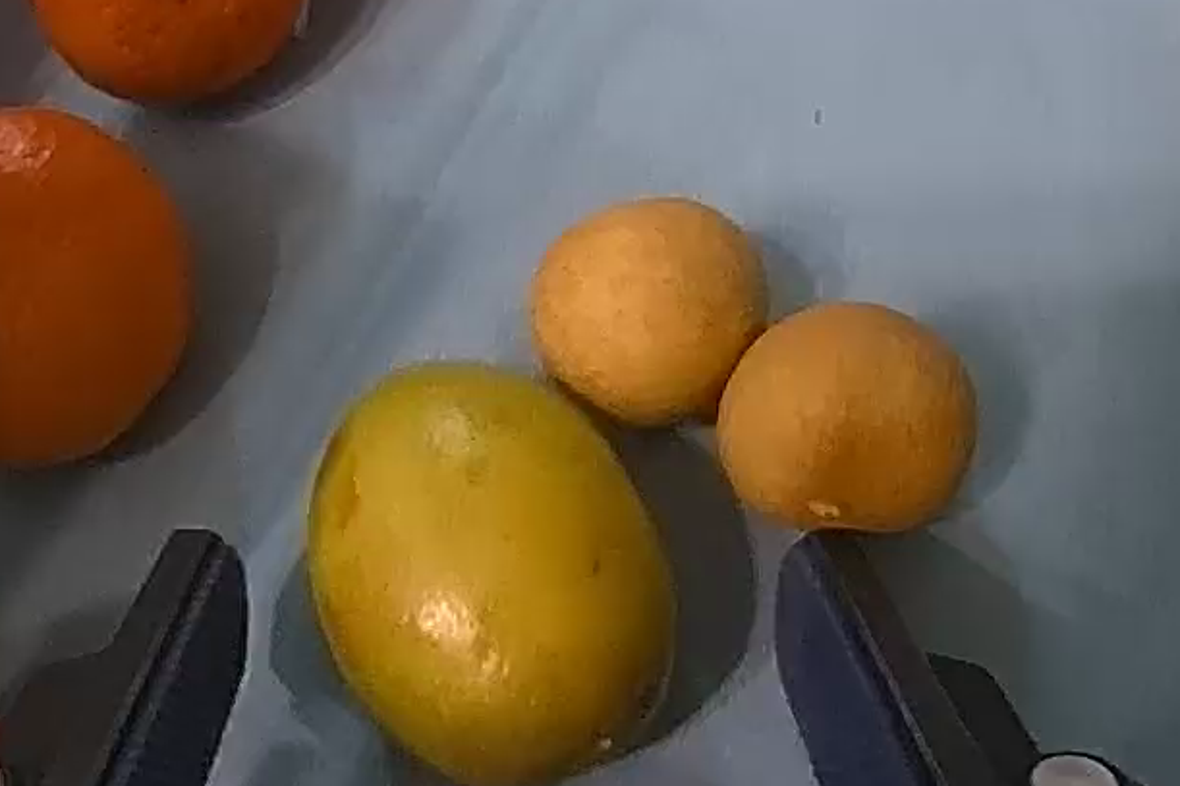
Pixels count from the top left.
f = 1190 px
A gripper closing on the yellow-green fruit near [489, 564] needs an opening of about 3 cm.
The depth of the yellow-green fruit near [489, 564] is 10 cm.
